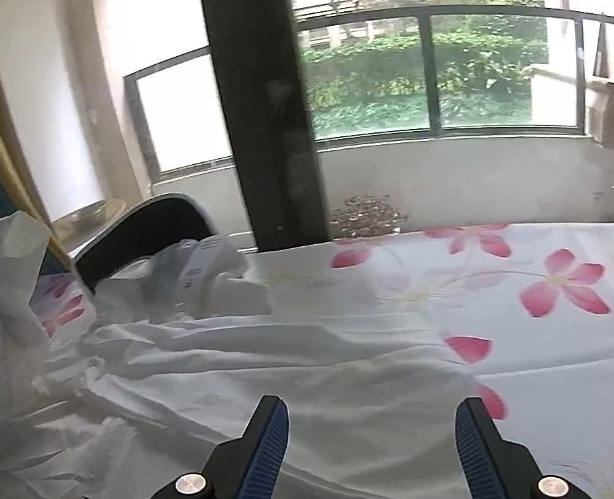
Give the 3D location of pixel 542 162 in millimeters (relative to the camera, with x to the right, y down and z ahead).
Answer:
(1082, -446, 1665)

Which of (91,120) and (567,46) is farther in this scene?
(91,120)

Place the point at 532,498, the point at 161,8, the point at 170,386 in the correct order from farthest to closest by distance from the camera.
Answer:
1. the point at 161,8
2. the point at 170,386
3. the point at 532,498

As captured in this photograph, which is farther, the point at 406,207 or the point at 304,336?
the point at 406,207

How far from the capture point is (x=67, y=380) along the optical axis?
347mm

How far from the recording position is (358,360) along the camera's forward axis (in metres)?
0.283

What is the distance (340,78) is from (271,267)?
62.75 inches

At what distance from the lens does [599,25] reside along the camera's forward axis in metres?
1.386

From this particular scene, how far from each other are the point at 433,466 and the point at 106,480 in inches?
9.06

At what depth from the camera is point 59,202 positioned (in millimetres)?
1625

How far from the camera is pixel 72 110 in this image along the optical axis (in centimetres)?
172.7

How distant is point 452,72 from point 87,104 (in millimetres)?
1803

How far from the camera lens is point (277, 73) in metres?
0.476

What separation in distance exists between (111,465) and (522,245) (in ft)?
1.397

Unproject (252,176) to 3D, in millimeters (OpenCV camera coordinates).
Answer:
(-74, -97, 535)

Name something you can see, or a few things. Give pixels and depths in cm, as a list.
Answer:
- white garment (310, 396): 26.5 cm

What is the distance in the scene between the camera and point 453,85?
1712 mm

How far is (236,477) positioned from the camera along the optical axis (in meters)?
0.079
